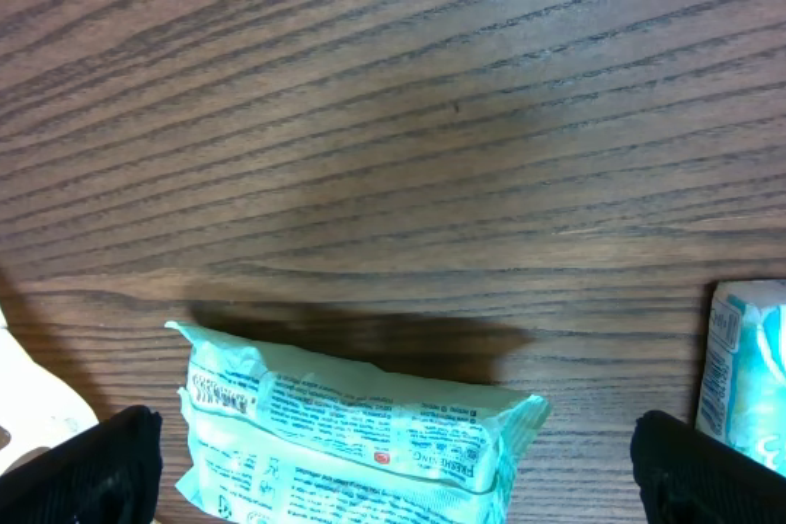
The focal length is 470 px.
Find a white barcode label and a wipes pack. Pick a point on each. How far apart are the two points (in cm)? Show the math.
White barcode label: at (724, 315), depth ≈ 13.5 cm
Wipes pack: at (332, 441), depth ≈ 15.0 cm
Offset in the image plane ≈ 12.3 cm
Depth offset = 15.0 - 13.5 = 1.5 cm
Total distance = sqrt(offset in the image plane^2 + depth offset^2) = sqrt(12.3^2 + 1.5^2) = 12.4 cm
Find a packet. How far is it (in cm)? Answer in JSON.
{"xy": [15, 412], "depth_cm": 19.0}
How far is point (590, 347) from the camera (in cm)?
15.8
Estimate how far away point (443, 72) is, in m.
0.141
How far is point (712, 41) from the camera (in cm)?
12.8
